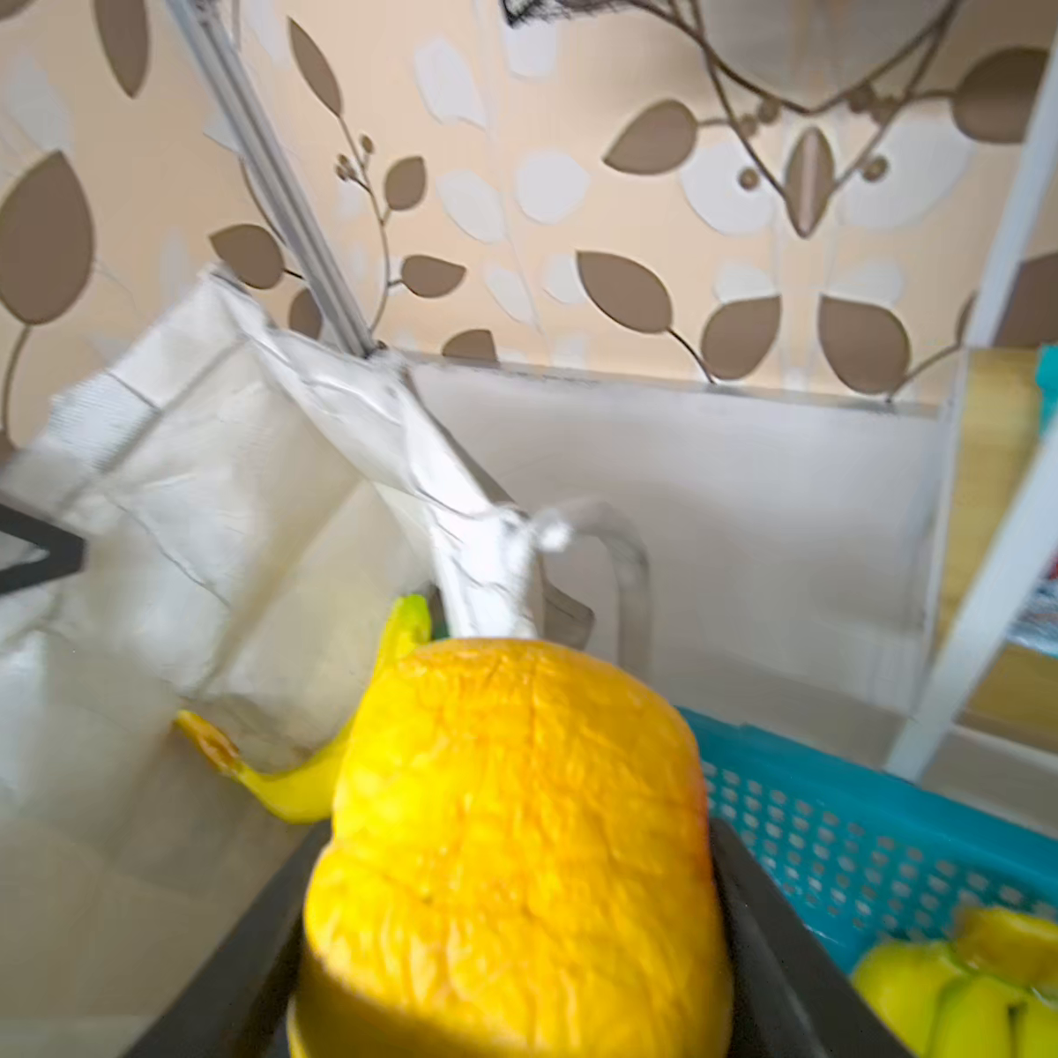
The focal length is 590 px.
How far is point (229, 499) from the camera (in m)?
0.33
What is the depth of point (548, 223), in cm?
59.3
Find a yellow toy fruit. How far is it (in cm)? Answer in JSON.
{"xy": [513, 825], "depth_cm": 6.8}
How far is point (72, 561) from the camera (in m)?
0.28
